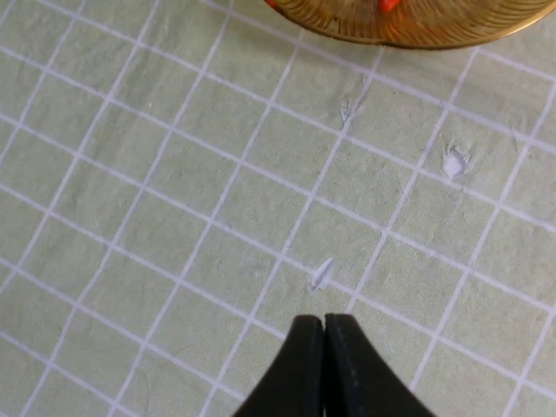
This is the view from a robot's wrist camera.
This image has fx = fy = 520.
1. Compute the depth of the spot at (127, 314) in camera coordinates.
Around 31.6cm
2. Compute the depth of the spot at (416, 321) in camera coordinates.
Around 28.4cm
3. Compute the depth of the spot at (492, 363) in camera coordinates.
Around 27.2cm
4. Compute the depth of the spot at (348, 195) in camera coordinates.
Around 30.2cm
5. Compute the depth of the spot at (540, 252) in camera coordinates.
Around 27.6cm
